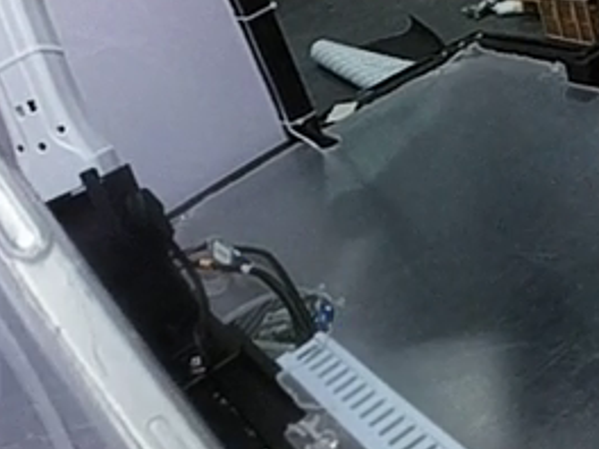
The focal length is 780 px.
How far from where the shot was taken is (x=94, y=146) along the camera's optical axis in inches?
20.69

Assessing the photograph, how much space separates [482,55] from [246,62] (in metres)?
0.278

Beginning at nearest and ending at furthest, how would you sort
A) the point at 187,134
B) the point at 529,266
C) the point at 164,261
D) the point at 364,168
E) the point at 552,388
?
the point at 552,388 → the point at 529,266 → the point at 164,261 → the point at 364,168 → the point at 187,134

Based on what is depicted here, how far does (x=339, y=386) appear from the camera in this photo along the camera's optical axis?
0.484 metres

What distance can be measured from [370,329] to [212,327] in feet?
0.425

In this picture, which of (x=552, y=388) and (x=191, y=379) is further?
(x=191, y=379)

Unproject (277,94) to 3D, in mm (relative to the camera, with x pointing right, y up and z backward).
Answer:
(-24, 141, -837)

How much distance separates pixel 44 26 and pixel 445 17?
3.335m

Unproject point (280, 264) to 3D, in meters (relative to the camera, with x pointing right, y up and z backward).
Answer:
(-0.016, -0.033, -0.643)

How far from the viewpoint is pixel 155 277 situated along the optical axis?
564 millimetres

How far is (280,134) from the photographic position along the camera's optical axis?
2.831 ft

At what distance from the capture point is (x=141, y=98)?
2.567 feet

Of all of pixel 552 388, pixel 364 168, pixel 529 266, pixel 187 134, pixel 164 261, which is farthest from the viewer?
pixel 187 134

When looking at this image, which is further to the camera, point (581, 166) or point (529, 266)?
point (581, 166)

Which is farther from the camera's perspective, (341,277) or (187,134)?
(187,134)

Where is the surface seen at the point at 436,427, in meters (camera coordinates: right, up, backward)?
(0.077, -0.113, -0.420)

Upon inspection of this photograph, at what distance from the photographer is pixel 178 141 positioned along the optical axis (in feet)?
2.664

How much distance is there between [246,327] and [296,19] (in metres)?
4.115

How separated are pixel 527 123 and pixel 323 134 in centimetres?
23.3

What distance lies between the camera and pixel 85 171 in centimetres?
51.5

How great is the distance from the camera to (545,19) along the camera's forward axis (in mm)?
3113

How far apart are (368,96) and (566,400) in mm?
559

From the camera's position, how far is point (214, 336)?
1.882 ft
